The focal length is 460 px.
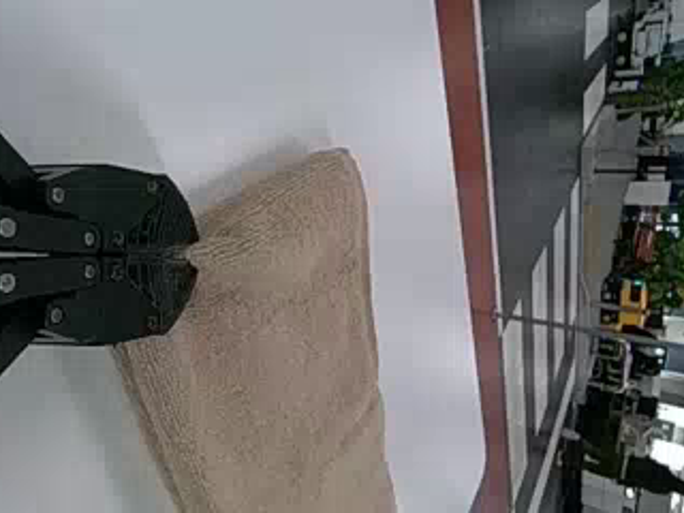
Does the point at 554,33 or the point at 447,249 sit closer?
the point at 447,249

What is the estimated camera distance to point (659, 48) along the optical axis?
296.92 inches

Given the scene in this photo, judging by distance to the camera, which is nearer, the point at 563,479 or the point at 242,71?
the point at 242,71

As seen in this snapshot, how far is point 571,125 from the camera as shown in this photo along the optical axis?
5.452 metres

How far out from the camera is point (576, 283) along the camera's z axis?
658.9 cm

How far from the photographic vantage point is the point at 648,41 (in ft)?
24.794

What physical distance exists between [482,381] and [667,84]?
7027 mm

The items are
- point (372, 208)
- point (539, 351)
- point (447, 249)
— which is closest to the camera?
point (372, 208)

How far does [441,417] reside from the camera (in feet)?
1.766

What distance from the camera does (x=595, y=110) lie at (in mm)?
6808

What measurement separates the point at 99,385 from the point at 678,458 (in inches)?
485.25

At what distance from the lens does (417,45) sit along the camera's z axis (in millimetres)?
398

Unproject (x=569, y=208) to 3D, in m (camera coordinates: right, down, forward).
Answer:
(2.881, -0.609, 5.760)

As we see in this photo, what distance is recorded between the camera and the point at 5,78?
181 millimetres

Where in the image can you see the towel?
(274, 321)

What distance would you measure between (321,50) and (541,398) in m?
5.967

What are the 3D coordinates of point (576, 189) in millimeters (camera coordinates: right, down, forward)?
(3118, -898, 6057)

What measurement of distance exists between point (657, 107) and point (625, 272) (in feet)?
12.320
